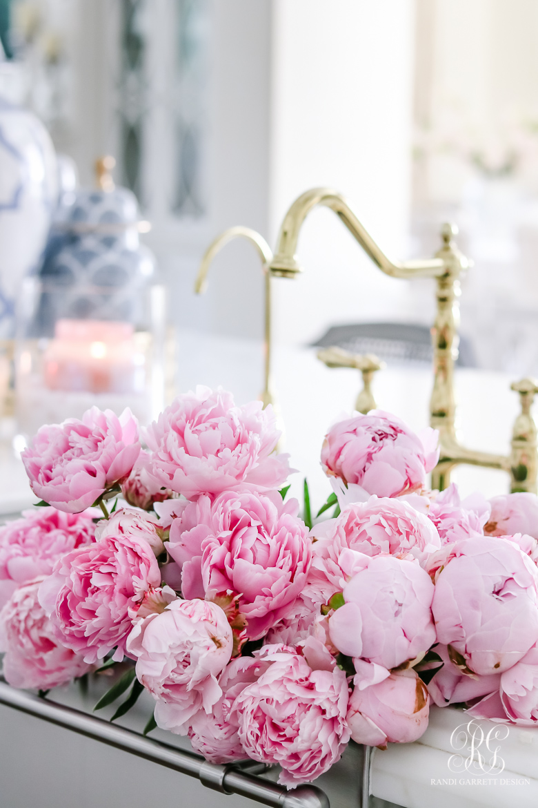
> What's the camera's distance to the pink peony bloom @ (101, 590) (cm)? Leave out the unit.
102
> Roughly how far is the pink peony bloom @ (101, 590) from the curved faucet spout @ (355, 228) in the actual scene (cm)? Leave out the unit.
53
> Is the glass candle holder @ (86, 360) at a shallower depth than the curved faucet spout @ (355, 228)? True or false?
False
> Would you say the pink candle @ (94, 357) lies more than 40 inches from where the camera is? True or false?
True
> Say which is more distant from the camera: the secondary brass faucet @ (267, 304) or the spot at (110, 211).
spot at (110, 211)
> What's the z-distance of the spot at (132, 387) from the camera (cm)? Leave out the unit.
183
